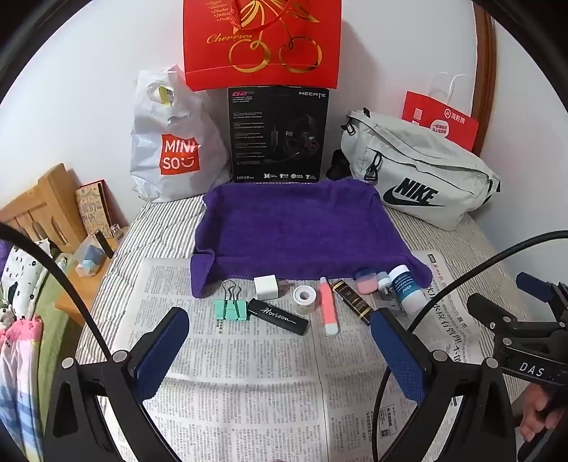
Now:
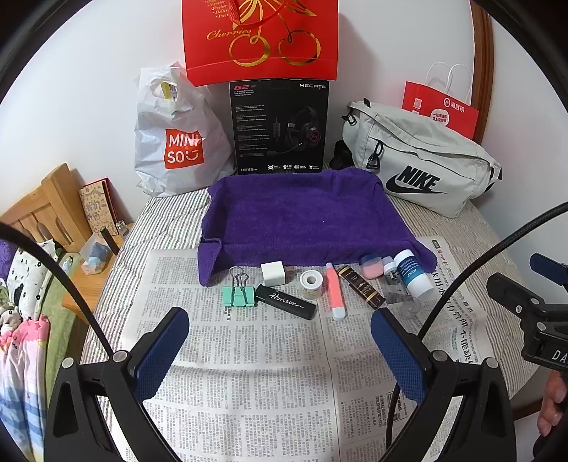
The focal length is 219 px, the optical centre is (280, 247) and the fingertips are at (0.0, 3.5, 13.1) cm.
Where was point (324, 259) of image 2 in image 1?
[319, 274]
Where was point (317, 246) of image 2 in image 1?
[312, 259]
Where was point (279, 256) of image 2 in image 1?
[273, 270]
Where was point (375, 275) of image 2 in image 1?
[370, 290]
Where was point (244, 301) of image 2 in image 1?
[236, 314]
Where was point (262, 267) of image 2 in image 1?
[255, 280]
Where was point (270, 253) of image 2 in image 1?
[264, 266]
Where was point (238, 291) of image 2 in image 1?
[230, 305]
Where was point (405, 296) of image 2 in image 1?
[399, 312]
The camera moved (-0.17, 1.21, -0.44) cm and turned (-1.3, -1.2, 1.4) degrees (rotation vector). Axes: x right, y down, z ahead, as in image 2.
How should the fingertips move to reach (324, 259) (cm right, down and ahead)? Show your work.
In image 1: (319, 274)
Lens distortion: small
With the camera's turn undone = (319, 274) rotated by (1.3, 1.2, -1.4) degrees = (324, 268)
Shift in y = 268 - 259 = 9 px, too small to triangulate
Estimated depth ≈ 31.1 cm
Right of the camera ≈ 6.4 cm
Down from the camera ≈ 1.9 cm
From the fingertips = (right, down, depth) - fingertips = (6.4, 1.9, 31.1) - (0.0, 3.5, 13.1) = (6.4, -1.6, 18.0) cm
If I closed now, would that point be between the fingertips? no
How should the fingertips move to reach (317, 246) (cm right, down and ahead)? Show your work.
In image 1: (312, 259)
Lens distortion: small
With the camera's turn undone = (312, 259) rotated by (1.3, 1.2, -1.4) degrees = (317, 253)
Shift in y = 253 - 246 = 7 px, too small to triangulate
Estimated depth ≈ 29.5 cm
Right of the camera = (x - centre x) * depth / focal length = (317 - 280) * 29.5 / 219 = 5.0 cm
Down from the camera = (y - centre y) * depth / focal length = (246 - 247) * 29.5 / 219 = -0.1 cm
From the fingertips = (right, down, depth) - fingertips = (5.0, -0.1, 29.5) - (0.0, 3.5, 13.1) = (5.0, -3.6, 16.4) cm
If I closed now, would that point be between the fingertips? no
